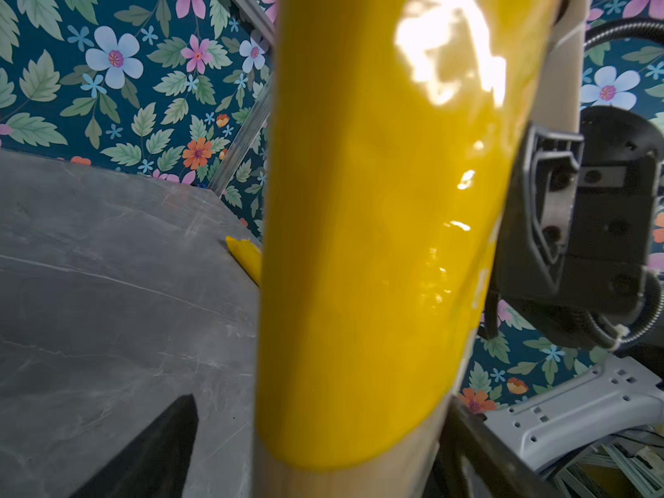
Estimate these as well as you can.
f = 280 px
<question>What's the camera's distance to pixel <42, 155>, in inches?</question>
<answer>18.0 inches</answer>
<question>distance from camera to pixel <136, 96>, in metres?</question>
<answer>0.517 metres</answer>
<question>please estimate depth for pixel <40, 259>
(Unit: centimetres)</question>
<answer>30.4 centimetres</answer>
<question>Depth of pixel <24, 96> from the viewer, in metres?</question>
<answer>0.395 metres</answer>
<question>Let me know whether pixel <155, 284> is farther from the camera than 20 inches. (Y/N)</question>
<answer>N</answer>
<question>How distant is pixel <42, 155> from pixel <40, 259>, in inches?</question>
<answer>10.9 inches</answer>
